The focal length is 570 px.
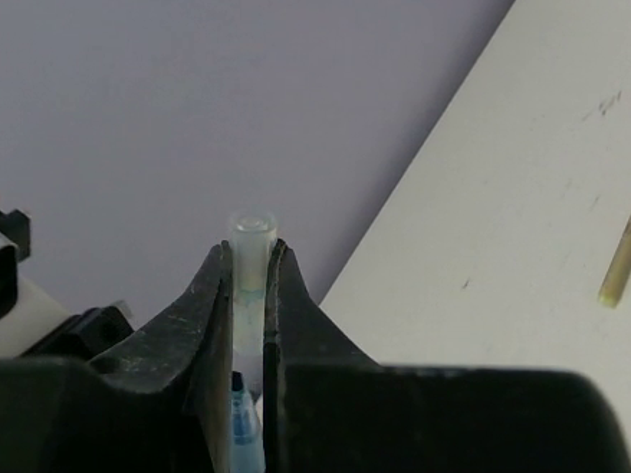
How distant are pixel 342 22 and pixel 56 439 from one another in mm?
748

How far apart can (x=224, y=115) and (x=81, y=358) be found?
0.520 meters

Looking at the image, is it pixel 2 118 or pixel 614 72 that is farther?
pixel 2 118

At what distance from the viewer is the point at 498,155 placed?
638mm

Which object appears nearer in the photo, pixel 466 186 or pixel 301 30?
pixel 466 186

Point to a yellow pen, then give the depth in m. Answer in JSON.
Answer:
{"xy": [625, 265], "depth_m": 0.448}

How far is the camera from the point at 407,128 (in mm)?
794

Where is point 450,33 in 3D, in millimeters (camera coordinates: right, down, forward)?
(186, -280, 774)

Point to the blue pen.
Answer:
(246, 459)

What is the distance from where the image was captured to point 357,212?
806 mm

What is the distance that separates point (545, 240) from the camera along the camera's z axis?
0.529 m

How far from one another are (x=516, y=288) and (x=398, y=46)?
0.382 metres

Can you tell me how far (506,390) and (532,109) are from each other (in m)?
0.649

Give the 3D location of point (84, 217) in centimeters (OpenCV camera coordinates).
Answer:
(-28.6, -2.3, 68.0)

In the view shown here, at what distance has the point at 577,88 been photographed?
58.4 cm

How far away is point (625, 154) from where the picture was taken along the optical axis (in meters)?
0.500

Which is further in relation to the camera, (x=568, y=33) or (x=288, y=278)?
(x=568, y=33)

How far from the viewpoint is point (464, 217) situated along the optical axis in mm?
635

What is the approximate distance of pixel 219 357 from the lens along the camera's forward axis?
7.9 centimetres
